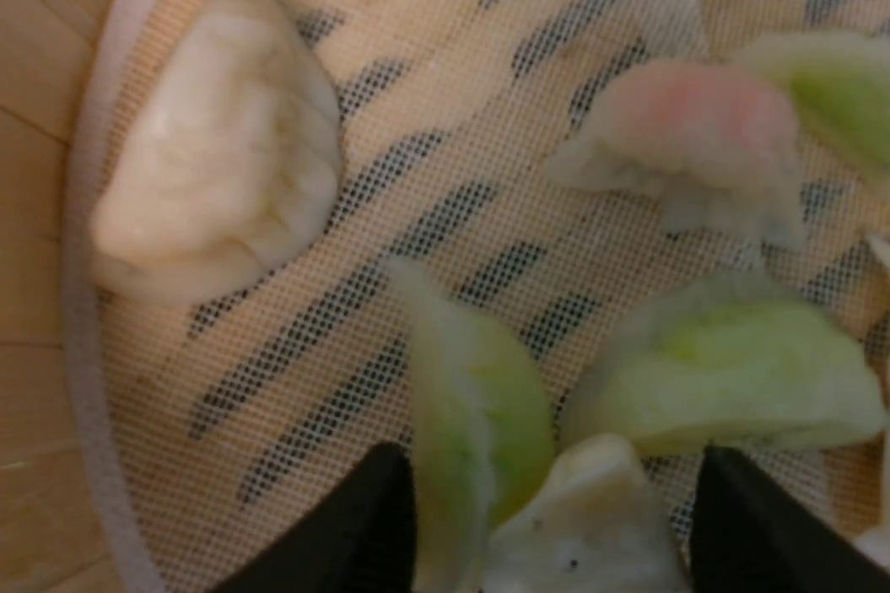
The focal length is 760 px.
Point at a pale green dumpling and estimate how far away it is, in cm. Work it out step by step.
Position in the image: (729, 368)
Opposite edges: (589, 368), (862, 354)
Size in pixels = √((862 - 589)² + (368 - 354)²) = 273 px
Physical size ≈ 4.5 cm
Distance from the camera = focal length × physical size / size in pixels = 760 × 4.5 / 273 = 12.5 cm
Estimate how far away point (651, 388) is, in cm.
12.4
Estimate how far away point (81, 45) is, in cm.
12.6
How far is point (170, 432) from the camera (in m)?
0.126
